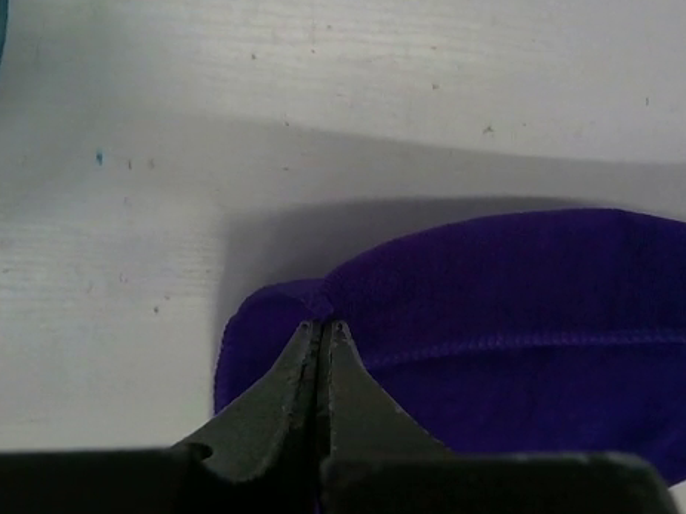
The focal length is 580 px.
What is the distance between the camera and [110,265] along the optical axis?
222 millimetres

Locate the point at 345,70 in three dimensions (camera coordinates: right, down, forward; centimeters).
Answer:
(0.1, -7.3, 22.4)

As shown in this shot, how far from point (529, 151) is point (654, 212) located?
85 millimetres

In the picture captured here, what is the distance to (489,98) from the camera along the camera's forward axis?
244 millimetres

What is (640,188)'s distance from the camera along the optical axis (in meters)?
0.283

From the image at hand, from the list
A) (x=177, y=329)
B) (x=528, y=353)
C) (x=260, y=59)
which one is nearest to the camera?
(x=260, y=59)

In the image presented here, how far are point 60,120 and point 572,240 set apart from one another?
0.683ft

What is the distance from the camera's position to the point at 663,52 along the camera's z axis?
26.2 centimetres

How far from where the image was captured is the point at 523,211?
267 mm

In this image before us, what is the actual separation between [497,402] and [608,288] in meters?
0.082

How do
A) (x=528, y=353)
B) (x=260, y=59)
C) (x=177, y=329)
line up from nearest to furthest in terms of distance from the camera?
(x=260, y=59), (x=177, y=329), (x=528, y=353)

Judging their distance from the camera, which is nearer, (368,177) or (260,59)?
(260,59)

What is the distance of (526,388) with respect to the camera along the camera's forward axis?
0.980 feet

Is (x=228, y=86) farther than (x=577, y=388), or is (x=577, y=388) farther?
(x=577, y=388)

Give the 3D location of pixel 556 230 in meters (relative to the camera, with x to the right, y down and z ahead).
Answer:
(0.092, -0.012, 0.246)

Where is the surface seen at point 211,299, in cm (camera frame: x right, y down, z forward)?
(-5.4, 1.7, 23.8)

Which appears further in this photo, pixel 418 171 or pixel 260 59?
pixel 418 171

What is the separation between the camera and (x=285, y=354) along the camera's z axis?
11.9cm

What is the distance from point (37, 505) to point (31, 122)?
19.9cm

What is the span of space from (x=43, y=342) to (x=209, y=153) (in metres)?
0.097

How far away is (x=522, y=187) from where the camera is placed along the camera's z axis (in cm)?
26.3

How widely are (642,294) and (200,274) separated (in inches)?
7.81

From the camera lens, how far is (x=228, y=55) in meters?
0.210
